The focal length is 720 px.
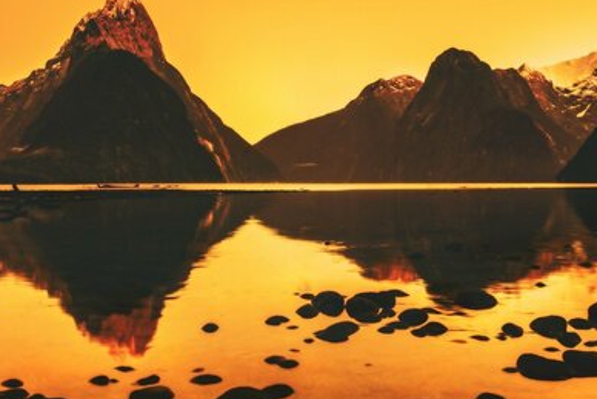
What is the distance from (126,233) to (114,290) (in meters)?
37.2

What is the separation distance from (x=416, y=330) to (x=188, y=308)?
31.3ft

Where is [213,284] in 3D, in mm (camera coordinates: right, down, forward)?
(-4369, 4327, 36812)

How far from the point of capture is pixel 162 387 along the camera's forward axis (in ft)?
56.9

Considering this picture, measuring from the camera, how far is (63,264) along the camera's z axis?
4510cm

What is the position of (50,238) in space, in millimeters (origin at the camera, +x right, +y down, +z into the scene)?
(-22456, 3499, 64199)

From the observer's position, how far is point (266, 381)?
18.7 metres

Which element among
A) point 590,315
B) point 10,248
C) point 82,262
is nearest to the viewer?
point 590,315

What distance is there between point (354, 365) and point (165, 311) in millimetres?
10692

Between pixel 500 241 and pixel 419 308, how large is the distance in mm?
36590

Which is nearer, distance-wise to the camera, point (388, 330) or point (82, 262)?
point (388, 330)

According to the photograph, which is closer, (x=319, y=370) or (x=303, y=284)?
(x=319, y=370)

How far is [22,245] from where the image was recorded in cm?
5659

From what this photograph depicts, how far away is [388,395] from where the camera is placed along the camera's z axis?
17.7m

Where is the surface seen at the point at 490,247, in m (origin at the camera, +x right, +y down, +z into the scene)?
(14.54, 3.64, 56.32)

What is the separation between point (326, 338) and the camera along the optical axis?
2341 centimetres

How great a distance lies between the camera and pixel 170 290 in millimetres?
34439

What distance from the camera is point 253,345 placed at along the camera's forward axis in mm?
22790

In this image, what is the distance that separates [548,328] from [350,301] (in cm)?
746

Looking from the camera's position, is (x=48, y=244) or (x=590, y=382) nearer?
(x=590, y=382)

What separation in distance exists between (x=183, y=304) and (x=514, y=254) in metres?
28.3

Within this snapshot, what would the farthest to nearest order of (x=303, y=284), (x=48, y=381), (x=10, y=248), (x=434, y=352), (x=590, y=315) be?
(x=10, y=248) → (x=303, y=284) → (x=590, y=315) → (x=434, y=352) → (x=48, y=381)

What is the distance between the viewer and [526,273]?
40811 millimetres
